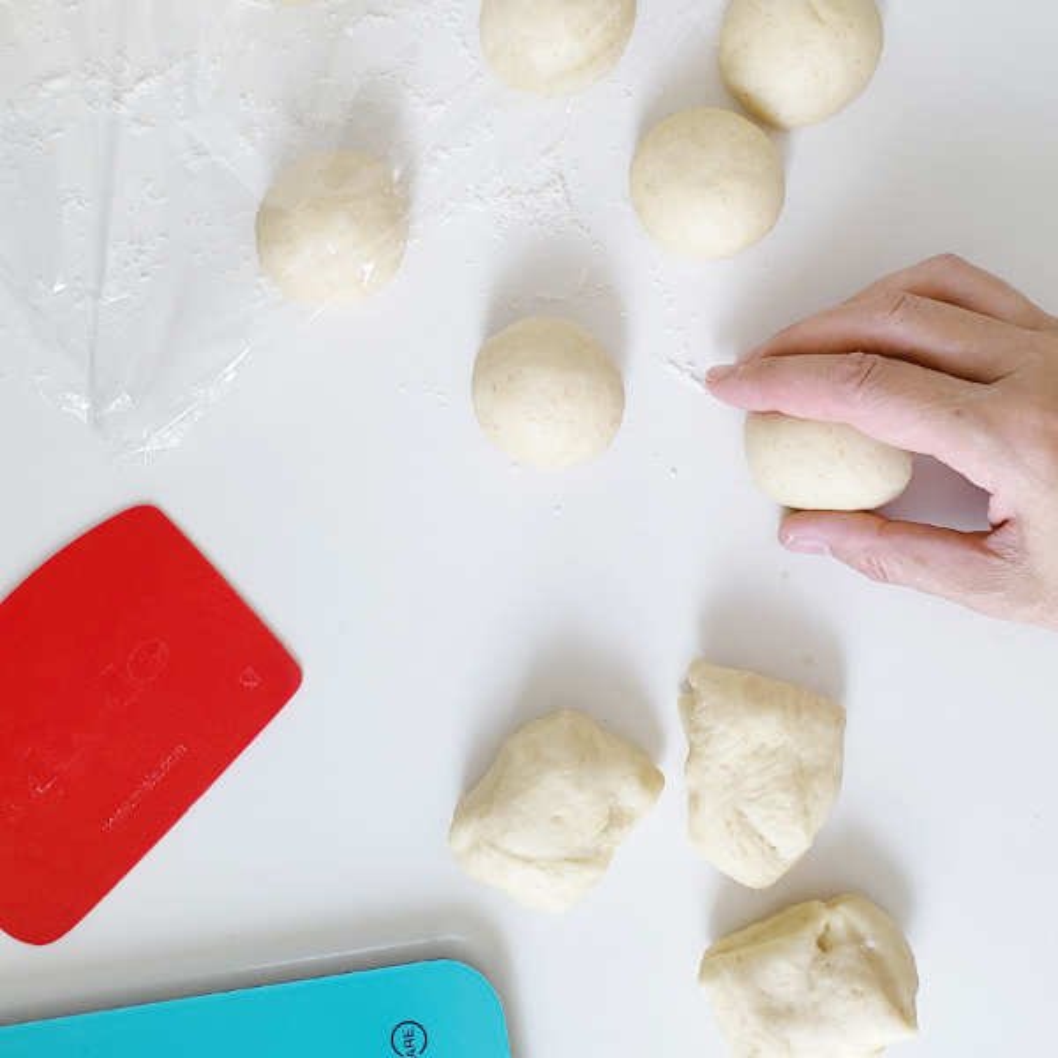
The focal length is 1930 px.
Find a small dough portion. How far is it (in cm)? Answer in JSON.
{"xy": [757, 769], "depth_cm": 57.2}
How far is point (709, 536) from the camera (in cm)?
59.7
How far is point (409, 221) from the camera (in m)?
0.598
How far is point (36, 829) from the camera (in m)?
0.584
